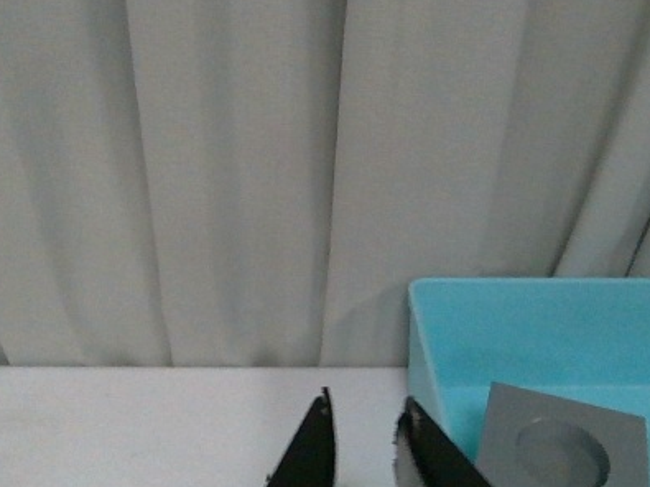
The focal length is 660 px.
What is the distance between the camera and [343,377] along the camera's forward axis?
52.4 centimetres

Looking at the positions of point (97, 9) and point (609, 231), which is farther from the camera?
point (609, 231)

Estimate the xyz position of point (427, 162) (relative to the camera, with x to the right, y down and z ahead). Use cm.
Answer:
(6.2, -5.0, 41.1)

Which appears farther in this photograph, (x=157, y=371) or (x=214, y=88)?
(x=157, y=371)

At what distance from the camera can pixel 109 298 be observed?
0.477 m

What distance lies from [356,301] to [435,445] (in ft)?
1.295

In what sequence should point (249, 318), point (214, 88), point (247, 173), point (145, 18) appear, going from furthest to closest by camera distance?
point (249, 318), point (247, 173), point (214, 88), point (145, 18)

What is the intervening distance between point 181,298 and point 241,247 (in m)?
0.066

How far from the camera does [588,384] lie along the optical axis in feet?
1.704

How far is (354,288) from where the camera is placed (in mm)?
471

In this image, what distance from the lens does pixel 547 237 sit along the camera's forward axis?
468 millimetres

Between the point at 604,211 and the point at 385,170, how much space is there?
0.502 ft

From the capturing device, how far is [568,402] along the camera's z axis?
0.391 m

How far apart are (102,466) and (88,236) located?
0.160 metres

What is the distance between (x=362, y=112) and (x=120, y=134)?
14.9 centimetres

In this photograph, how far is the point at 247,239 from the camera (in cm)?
44.6

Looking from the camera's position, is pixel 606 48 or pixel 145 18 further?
pixel 606 48

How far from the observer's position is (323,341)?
1.671 ft

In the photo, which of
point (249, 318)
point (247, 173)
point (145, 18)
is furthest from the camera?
point (249, 318)

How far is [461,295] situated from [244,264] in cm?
15.5

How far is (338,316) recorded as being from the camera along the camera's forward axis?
0.490m

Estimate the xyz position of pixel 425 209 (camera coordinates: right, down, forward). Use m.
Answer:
(0.065, -0.022, 0.433)

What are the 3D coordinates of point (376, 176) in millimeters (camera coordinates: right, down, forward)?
(31, -41, 412)
